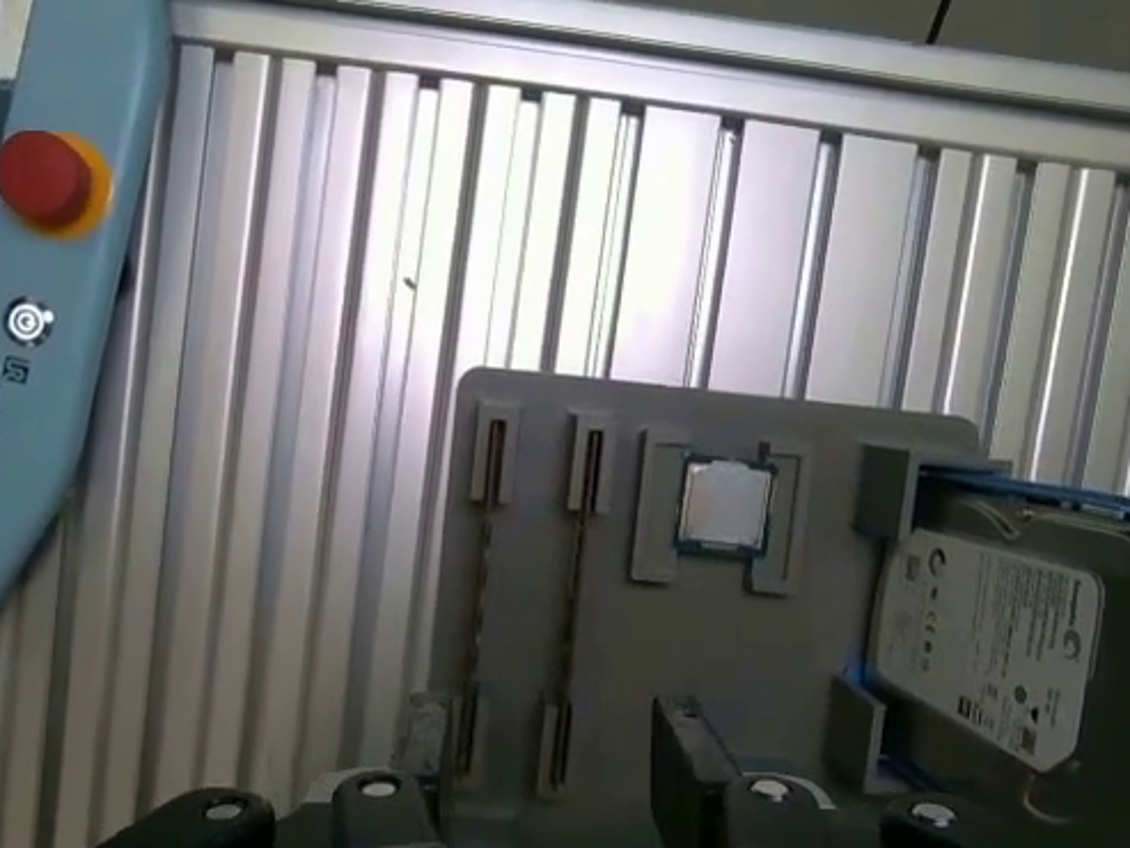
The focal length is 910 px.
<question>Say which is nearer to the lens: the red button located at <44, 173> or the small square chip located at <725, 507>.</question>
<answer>the red button</answer>
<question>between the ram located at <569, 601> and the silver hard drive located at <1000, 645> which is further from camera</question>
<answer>the ram</answer>
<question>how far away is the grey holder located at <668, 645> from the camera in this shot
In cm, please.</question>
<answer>35.8 cm</answer>
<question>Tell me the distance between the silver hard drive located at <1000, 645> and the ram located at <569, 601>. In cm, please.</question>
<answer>14.9 cm</answer>
